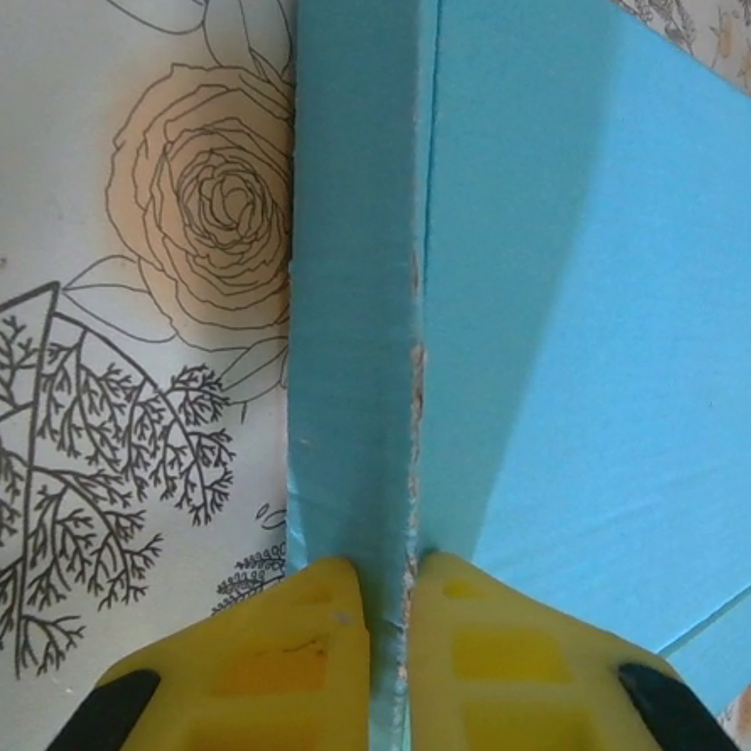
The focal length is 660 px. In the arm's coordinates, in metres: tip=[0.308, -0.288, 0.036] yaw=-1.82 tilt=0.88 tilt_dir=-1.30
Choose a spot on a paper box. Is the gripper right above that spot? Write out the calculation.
Paper box: at (623, 319)
Spot straight below the gripper: (292, 557)
Error right in the picture ~ 0.056 m
Error up in the picture ~ 0.038 m
Picture right, in the arm's axes = (cos(yaw), sin(yaw)) = (cos(-1.82), sin(-1.82)) = (-0.247, -0.969)
Picture up, in the arm's axes = (-sin(yaw), cos(yaw)) = (0.969, -0.247)
Move = error right * picture right + error up * picture up = 0.056 * (-0.247, -0.969) + 0.038 * (0.969, -0.247) = (0.023, -0.064) m
Goal = tip + move = (0.308, -0.288) + (0.023, -0.064) = (0.331, -0.352) m
Length of the move = sqrt(0.023**2 + (-0.064)**2) = 0.068 m
Lined up (within 0.02 m)? 0.068 >= 0.02, so no
